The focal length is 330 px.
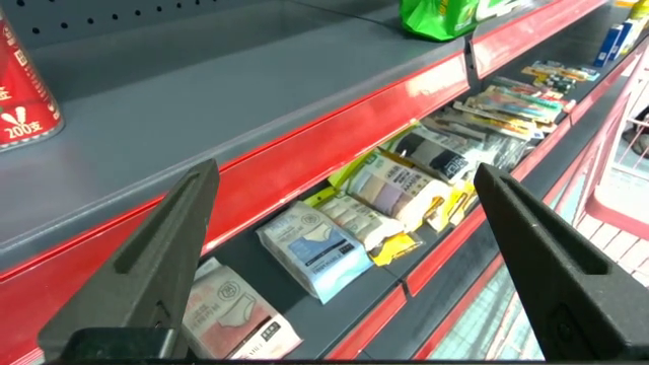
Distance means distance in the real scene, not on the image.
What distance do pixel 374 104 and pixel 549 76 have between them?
1.26 m

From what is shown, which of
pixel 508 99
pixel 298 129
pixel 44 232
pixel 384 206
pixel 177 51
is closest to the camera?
pixel 44 232

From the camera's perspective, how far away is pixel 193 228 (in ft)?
0.34

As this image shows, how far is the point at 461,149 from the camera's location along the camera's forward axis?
29.35 inches

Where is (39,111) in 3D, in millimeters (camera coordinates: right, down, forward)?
(-176, -48, 206)

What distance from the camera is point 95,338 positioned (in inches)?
2.47

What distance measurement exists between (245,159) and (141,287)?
0.436 feet

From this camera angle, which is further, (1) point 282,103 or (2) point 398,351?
(2) point 398,351

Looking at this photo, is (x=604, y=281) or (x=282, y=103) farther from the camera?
(x=282, y=103)

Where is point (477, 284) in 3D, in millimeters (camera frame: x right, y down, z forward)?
(474, 296, 1026)

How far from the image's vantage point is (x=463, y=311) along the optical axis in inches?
38.94

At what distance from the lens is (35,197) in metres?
0.17

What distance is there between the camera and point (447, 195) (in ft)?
2.27

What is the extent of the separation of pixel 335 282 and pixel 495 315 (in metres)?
0.78

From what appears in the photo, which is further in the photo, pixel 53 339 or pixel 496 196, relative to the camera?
pixel 496 196

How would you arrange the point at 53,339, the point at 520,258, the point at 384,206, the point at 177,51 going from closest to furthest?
the point at 53,339, the point at 520,258, the point at 177,51, the point at 384,206

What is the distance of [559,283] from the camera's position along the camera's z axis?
0.08m

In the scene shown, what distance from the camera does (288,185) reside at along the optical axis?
0.727 ft

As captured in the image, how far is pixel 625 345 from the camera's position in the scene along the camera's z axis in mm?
65

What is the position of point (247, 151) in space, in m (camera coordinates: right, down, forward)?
(-0.046, -0.022, 0.201)

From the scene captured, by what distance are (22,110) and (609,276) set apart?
11.13 inches

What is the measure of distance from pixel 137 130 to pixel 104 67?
142mm

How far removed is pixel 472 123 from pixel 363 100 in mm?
788
